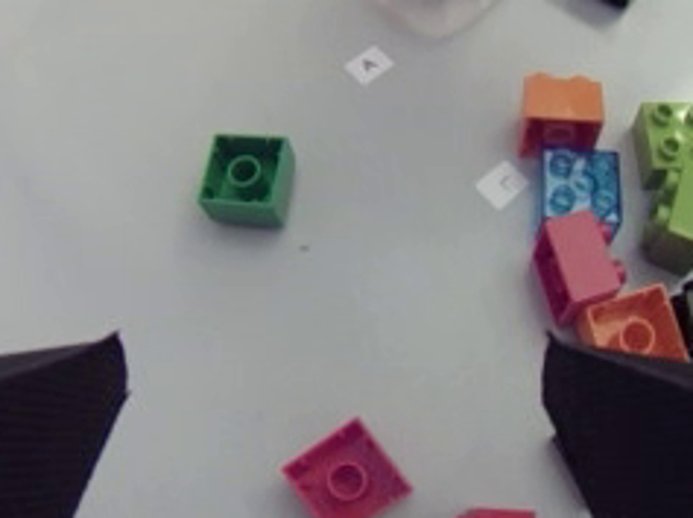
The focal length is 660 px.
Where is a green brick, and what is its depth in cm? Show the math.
Pixel: (247, 188)
Opposite edges: (241, 225), (251, 135)
Size in the image = √((251 - 241)² + (225 - 135)²) = 91 px
Physical size ≈ 3.7 cm
Depth = focal length × physical size / size in the image = 660 × 3.7 / 91 = 26.8 cm
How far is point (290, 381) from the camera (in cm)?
24.1
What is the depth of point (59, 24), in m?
0.352
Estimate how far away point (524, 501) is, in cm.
20.8
